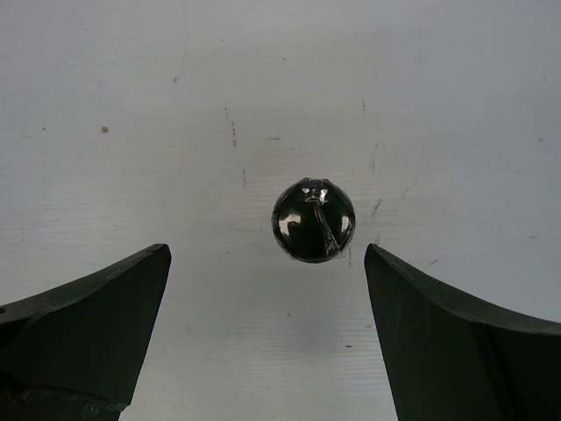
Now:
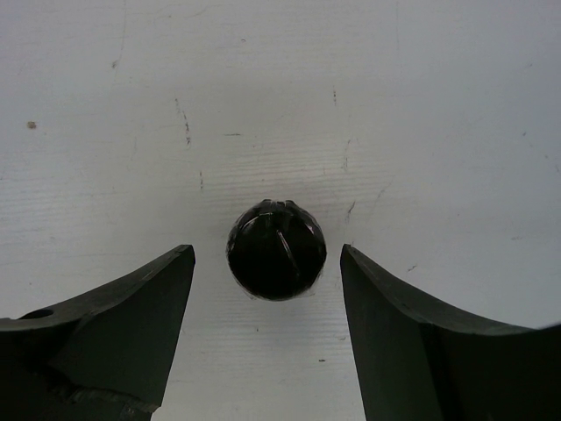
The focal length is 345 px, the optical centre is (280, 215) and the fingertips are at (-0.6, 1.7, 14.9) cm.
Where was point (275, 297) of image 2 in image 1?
[313, 258]
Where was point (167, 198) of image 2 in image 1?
[214, 193]
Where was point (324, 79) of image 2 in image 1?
[354, 92]
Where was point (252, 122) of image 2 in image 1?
[290, 128]
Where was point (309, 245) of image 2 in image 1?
[342, 216]
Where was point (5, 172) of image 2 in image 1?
[80, 168]
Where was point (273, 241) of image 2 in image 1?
[310, 213]
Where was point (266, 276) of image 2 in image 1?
[305, 240]
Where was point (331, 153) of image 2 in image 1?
[360, 155]
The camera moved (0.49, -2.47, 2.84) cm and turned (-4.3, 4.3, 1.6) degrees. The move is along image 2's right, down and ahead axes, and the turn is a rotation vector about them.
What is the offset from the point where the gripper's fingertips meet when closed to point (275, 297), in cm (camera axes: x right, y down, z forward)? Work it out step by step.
Match in image 1: (313, 258)
Lens distortion: small
Corrected for the turn = (313, 258) rotated by (4.3, -4.3, -1.6) degrees = (288, 231)
Parallax in y = 231 − 297 = -66 px
Pixels from centre = 231 − 215 = 16 px
Depth = (focal length × move down − pixels from centre × move ahead) / parallax = (345 × (-2.47) − 16 × 2.84) / (-66) = (-852.15 − 45.44) / (-66) = -897.59 / (-66) = 13.6 cm
Right of the camera = (x − centre x) × depth / focal length = (275 − 280) × 13.6 / 345 = -0.2 cm
Down from the camera = (y − centre y) × depth / focal length = (297 − 215) × 13.6 / 345 = 3.2 cm
From the fingertips = (right, down, depth) − fingertips = (-0.2, 3.2, 13.6) − (-0.6, 1.7, 14.9) = (0.4, 1.5, -1.3) cm
Between the fingers? yes
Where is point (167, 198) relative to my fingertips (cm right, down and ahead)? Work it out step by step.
Match in image 1: (214, 193)
Lens distortion: small
Corrected for the turn = (214, 193) rotated by (4.3, -4.3, -1.6) degrees = (185, 168)
Parallax in y = 168 − 198 = -30 px
Pixels from centre = 168 − 215 = -47 px
Depth = (focal length × move down − pixels from centre × move ahead) / parallax = (345 × (-2.47) − (-47) × 2.84) / (-30) = (-852.15 − (-133.48)) / (-30) = -718.67 / (-30) = 24.0 cm
Right of the camera = (x − centre x) × depth / focal length = (167 − 280) × 24.0 / 345 = -7.9 cm
Down from the camera = (y − centre y) × depth / focal length = (198 − 215) × 24.0 / 345 = -1.2 cm
From the fingertips = (right, down, depth) − fingertips = (-7.9, -1.2, 24.0) − (-0.6, 1.7, 14.9) = (-7.3, -2.9, 9.1) cm
Between the fingers? no
